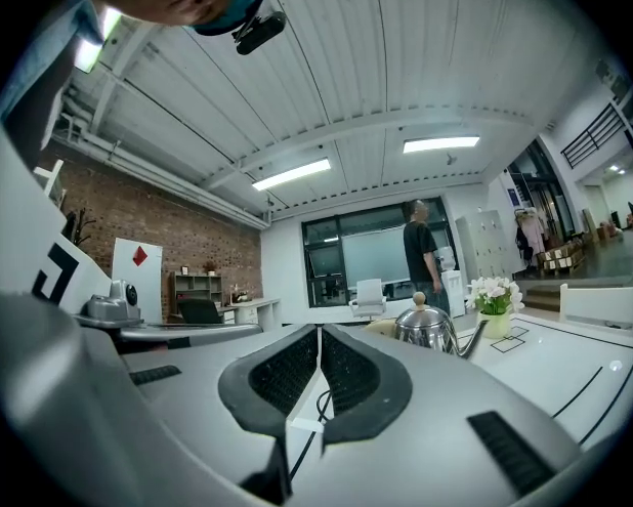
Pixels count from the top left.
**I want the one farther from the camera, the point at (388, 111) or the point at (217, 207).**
the point at (217, 207)

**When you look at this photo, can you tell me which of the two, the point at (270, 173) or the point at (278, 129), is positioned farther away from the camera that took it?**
the point at (270, 173)

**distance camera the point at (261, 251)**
~399 cm

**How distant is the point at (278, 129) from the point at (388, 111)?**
~140 cm

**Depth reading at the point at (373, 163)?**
~239 cm

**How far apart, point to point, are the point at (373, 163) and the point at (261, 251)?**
~330 cm

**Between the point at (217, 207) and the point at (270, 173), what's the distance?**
~117 cm

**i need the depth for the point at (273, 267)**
~383 cm

